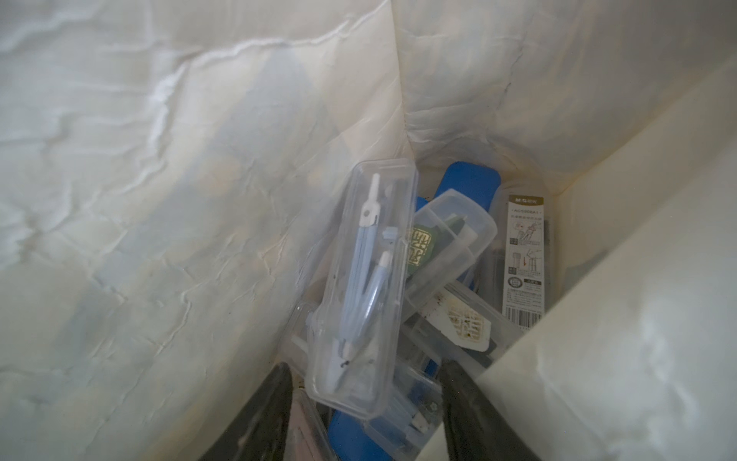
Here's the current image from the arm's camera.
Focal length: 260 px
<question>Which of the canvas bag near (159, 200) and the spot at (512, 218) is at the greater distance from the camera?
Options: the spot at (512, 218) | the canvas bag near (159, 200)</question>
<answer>the spot at (512, 218)</answer>
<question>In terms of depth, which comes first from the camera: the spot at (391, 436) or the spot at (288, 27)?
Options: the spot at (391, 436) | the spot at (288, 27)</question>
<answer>the spot at (288, 27)</answer>
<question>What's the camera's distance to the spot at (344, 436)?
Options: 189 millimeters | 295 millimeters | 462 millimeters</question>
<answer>189 millimeters</answer>
